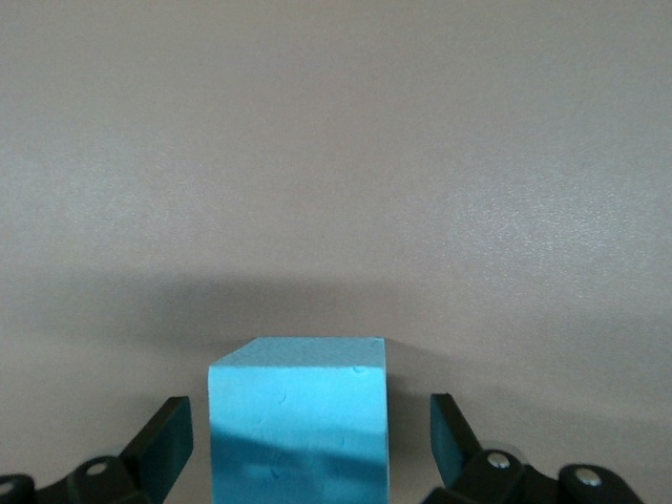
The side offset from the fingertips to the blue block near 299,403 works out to 0.2 centimeters left.
